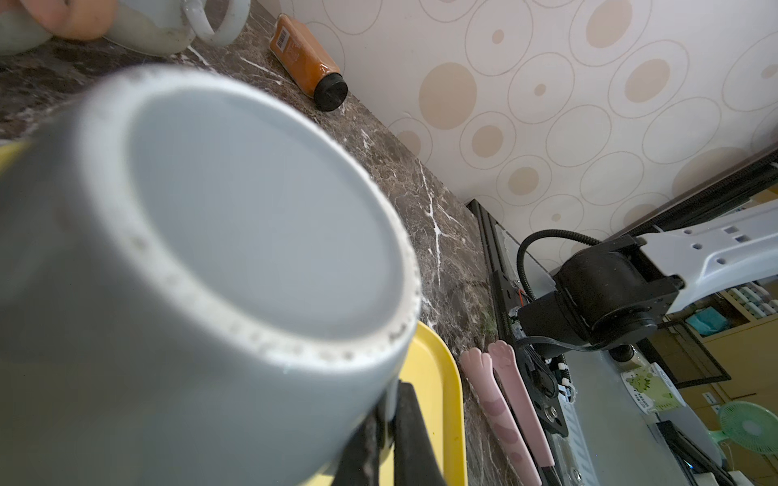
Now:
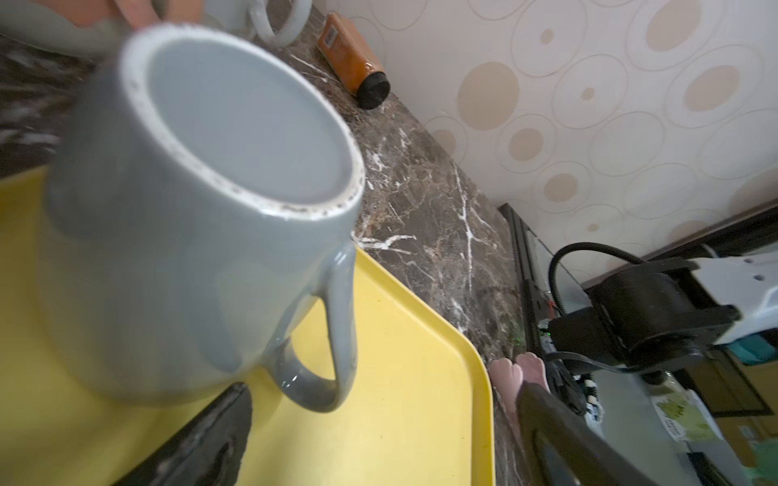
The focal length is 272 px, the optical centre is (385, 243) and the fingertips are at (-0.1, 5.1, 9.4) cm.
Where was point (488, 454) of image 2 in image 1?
[460, 446]
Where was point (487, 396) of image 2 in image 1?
[457, 388]
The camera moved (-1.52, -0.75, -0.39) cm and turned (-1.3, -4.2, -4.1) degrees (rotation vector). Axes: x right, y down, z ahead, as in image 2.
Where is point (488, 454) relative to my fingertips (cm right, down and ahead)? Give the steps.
In image 1: (460, 446)
Lens distortion: small
Without the rotation = (460, 446) rotated by (1.3, 4.2, 4.1) degrees = (466, 446)
Disparity in x = 466 - 488 = -22 px
Pixels from centre = 466 - 385 = 81 px
Depth = (focal length · move right - pixels from centre · move ahead) / disparity = (272 · (-1.52) - 81 · (-0.39)) / (-22) = (-413.44 - (-31.59)) / (-22) = -381.85 / (-22) = 17.4 cm
Right of the camera ≈ 6.6 cm
Down from the camera ≈ 12.7 cm
From the fingertips = (right, down, depth) - fingertips = (6.6, 12.7, 17.4) - (-0.1, 5.1, 9.4) = (6.7, 7.6, 8.0) cm
Would the fingertips close on that exact spot? no
